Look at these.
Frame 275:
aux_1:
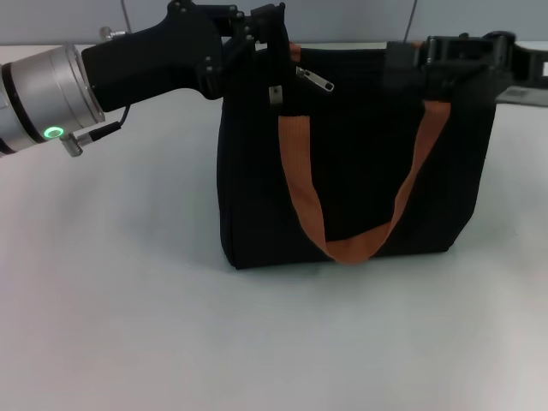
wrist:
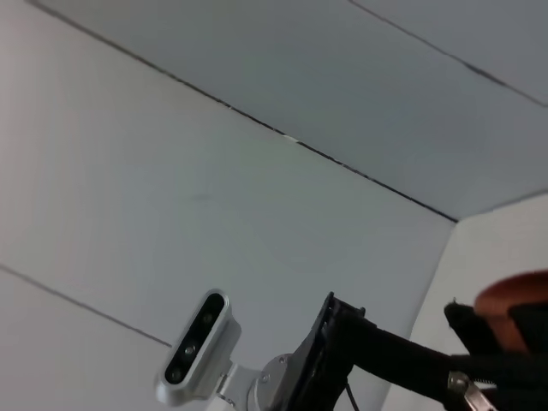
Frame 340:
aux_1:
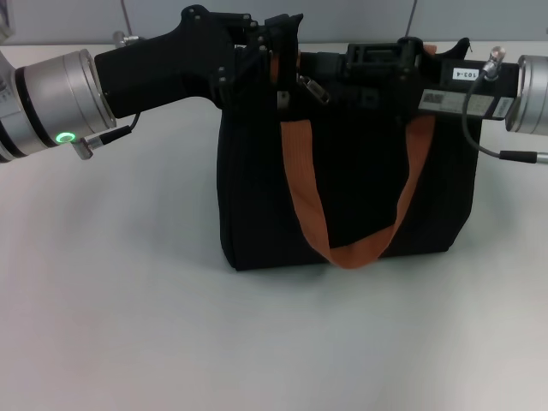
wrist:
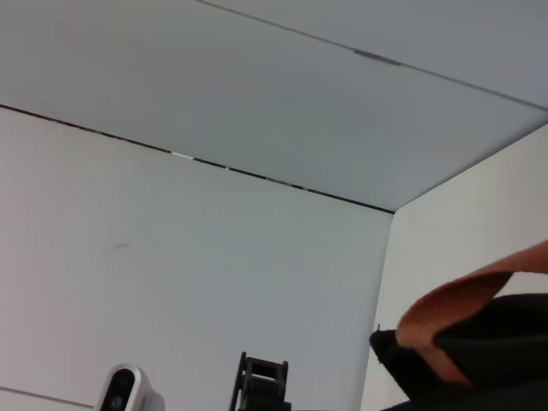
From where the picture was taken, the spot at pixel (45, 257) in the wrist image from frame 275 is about 85 centimetres away.
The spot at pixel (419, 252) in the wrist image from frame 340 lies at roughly 74 centimetres from the camera.
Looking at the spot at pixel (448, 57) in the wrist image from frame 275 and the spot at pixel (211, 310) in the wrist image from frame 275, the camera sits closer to the spot at pixel (211, 310) in the wrist image from frame 275.
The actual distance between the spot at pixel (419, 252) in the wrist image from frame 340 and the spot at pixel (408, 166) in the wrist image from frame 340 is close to 13 centimetres.
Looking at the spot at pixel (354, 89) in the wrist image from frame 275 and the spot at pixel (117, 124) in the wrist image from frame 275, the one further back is the spot at pixel (117, 124) in the wrist image from frame 275.
